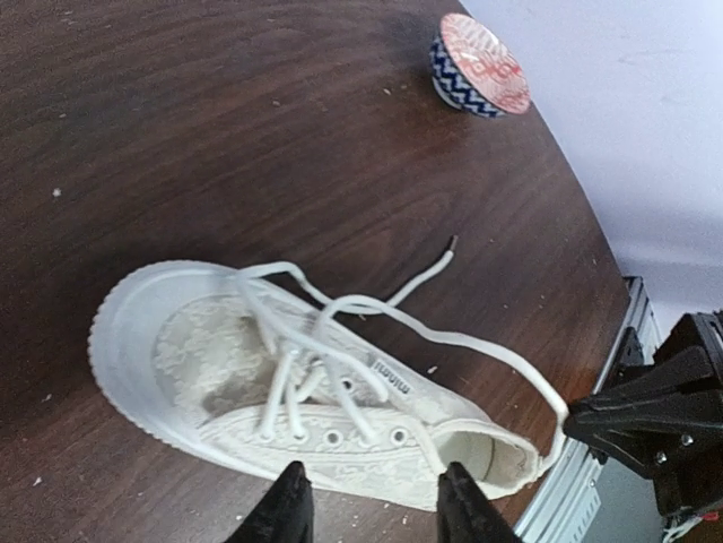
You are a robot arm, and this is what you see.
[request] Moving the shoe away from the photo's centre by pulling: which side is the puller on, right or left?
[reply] Left
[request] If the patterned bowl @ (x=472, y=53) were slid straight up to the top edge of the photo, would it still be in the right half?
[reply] Yes
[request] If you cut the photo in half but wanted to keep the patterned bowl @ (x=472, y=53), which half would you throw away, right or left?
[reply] Left
